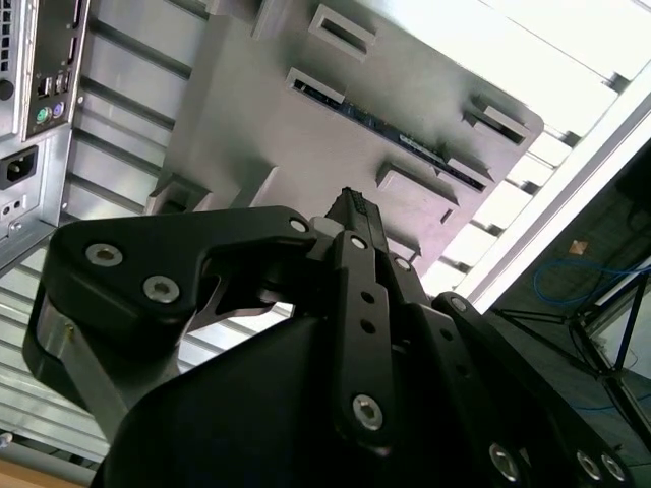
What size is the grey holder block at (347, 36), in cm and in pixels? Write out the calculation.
Real span ≈ 3.4 cm
Edges: (314, 17), (368, 48)
Span in the image = √((368 - 314)² + (48 - 17)²) = 62 px
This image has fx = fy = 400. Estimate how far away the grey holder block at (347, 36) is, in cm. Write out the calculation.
Distance from the camera = focal length · real span / span in the image = 400 · 3.4 / 62 = 21.9 cm
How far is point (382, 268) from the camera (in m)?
0.129
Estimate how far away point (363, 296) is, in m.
0.099
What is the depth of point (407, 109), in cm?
25.8
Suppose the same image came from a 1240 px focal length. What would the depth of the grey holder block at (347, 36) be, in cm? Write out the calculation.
Distance from the camera = focal length · real span / span in the image = 1240 · 3.4 / 62 = 68.0 cm
